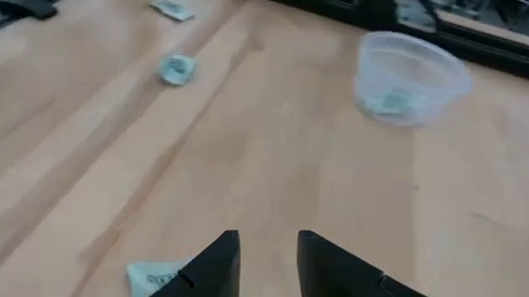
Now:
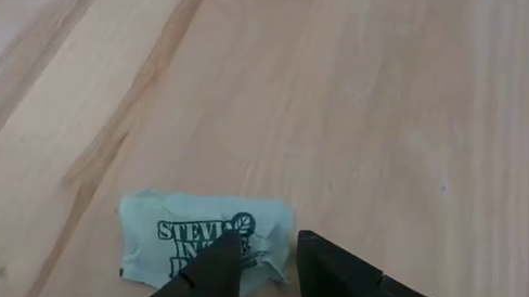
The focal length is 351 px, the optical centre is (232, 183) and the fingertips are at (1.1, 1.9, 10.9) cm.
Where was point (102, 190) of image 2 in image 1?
[106, 262]
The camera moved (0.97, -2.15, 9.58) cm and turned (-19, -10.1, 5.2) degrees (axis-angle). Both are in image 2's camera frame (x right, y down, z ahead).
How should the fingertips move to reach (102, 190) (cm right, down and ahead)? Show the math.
In image 1: (106, 262)
Lens distortion: small
Corrected for the turn = (106, 262) rotated by (19, 10.1, -5.2) degrees = (177, 151)
Disparity in x = 177 - 102 = 75 px
Pixels from centre = 177 - 232 = -55 px
Depth = (focal length * move right - pixels from centre * move ahead) / disparity = (351 * 0.97 - (-55) * 9.58) / 75 = (340.47 - (-526.9)) / 75 = 867.37 / 75 = 11.6 cm
Right of the camera = (x - centre x) * depth / focal length = (102 - 232) * 11.6 / 351 = -4.3 cm
Down from the camera = (y - centre y) * depth / focal length = (190 - 183) * 11.6 / 351 = 0.2 cm
Offset = (right, down, depth) - fingertips = (-4.3, 0.2, 11.6) - (1.1, 1.9, 10.9) = (-5.4, -1.7, 0.7) cm
Is that point where the fingertips would close? no
